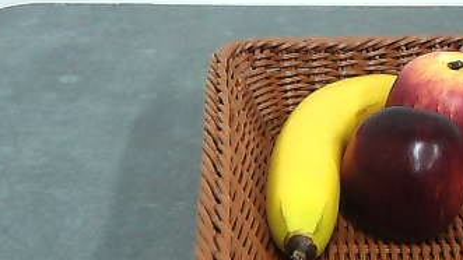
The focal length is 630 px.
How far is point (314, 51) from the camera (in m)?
0.415
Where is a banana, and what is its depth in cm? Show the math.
Location: (309, 160)
Edges: (276, 142), (341, 168)
Span in pixels = √((341 - 276)² + (168 - 142)²) = 70 px
True span ≈ 3.7 cm
Depth = focal length · true span / span in pixels = 630 · 3.7 / 70 = 33.3 cm
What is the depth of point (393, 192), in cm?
30.1
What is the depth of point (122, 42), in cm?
59.8
